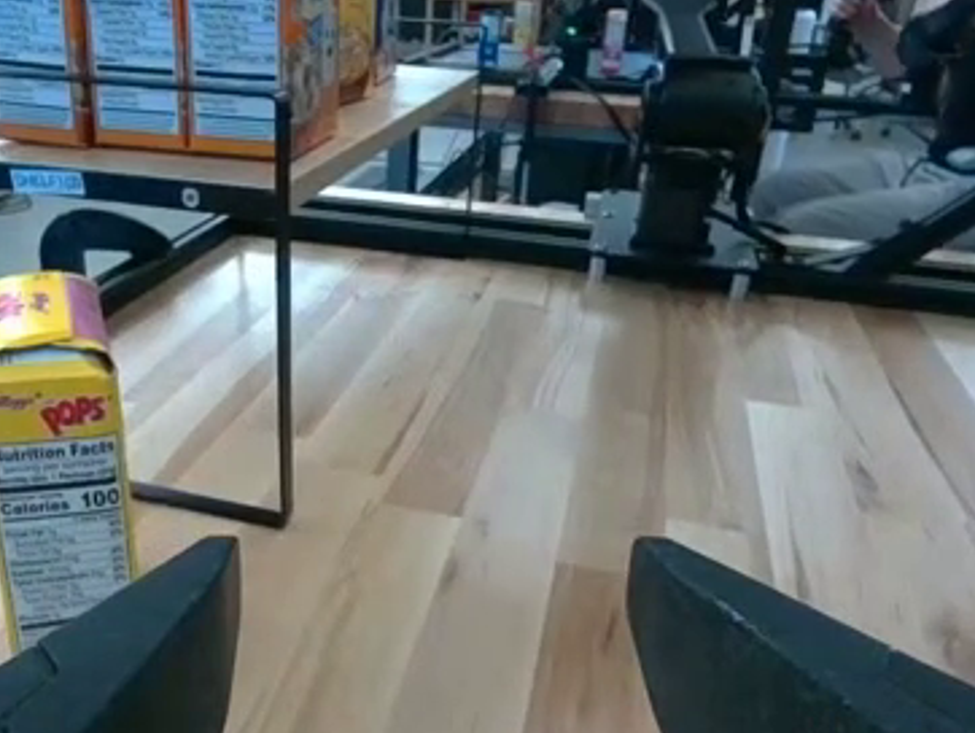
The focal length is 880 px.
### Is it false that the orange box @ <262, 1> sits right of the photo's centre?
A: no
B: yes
B

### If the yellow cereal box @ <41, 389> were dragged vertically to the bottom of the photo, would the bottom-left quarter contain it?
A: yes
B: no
A

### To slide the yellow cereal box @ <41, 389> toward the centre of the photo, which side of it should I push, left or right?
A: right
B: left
B

